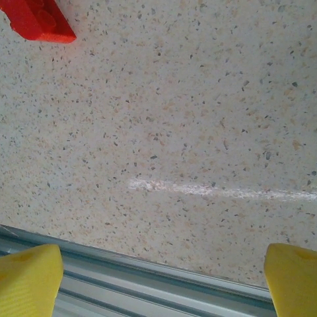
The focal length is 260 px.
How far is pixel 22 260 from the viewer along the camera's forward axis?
2.98 inches

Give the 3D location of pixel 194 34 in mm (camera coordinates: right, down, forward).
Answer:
(22, -75, 157)

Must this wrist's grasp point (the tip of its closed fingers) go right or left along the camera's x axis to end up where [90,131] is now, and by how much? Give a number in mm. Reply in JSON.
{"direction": "left", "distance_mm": 58}

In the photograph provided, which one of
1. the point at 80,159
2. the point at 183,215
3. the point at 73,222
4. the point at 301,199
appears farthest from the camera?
the point at 73,222

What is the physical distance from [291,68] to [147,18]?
9.3 cm

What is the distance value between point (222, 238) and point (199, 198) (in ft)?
0.114

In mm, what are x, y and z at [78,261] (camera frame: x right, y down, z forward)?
(-88, 113, 280)

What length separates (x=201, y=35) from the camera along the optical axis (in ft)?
0.510

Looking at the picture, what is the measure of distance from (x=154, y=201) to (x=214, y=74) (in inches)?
4.18

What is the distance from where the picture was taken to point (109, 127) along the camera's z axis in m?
0.204

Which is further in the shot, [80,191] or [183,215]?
[80,191]

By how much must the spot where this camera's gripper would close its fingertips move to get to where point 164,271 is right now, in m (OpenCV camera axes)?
(0.004, 0.067, 0.140)

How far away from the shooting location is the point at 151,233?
218mm

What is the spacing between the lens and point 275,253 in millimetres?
85

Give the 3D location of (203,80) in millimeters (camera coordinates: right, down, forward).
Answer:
(28, -49, 163)

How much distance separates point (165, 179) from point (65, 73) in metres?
0.116

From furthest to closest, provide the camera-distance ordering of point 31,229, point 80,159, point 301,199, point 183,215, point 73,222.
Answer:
point 31,229, point 73,222, point 80,159, point 183,215, point 301,199

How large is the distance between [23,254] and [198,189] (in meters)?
0.129

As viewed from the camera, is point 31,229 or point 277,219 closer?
point 277,219

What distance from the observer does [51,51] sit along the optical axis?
206 millimetres

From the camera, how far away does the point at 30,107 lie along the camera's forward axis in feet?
0.770

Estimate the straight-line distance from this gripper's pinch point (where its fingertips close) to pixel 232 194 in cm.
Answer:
9.9

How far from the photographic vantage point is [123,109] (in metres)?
0.194

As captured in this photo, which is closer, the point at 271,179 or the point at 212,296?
the point at 271,179

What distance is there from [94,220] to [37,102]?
0.119 m

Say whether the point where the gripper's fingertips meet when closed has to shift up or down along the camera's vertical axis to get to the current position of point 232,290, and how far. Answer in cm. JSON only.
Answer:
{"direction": "down", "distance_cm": 7.0}

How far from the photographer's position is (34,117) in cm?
23.6
